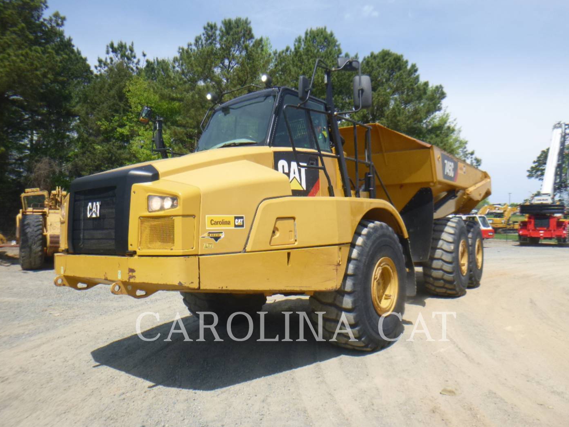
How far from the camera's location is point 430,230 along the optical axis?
621 cm

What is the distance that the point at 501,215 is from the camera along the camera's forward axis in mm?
35562

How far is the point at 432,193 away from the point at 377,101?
19943 mm

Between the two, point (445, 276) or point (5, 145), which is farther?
point (5, 145)

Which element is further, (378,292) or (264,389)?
(378,292)

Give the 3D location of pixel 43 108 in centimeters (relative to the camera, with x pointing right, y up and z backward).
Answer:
(-1410, 614, -2511)

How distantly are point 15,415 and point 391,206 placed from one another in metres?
3.77

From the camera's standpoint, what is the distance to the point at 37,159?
26.5m

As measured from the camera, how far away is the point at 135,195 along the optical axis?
125 inches

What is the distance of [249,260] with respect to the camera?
126 inches

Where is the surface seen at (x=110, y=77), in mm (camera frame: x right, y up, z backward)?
(-13723, 10746, -33786)

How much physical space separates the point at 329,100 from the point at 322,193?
926mm

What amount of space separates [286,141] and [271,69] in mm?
19533

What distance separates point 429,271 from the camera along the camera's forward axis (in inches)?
262

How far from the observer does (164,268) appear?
9.71ft

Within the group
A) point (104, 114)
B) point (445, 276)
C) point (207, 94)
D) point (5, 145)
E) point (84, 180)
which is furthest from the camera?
point (104, 114)

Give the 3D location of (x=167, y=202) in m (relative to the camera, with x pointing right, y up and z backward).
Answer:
(-0.82, 0.08, -3.01)

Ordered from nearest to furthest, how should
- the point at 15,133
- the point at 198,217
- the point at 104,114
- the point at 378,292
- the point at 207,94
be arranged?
the point at 198,217 < the point at 378,292 < the point at 207,94 < the point at 15,133 < the point at 104,114

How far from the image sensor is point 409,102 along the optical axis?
1064 inches

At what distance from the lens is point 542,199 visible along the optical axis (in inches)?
891

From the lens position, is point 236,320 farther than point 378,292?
Yes

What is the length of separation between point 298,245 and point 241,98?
2011 millimetres

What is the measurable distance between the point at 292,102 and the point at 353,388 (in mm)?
2744
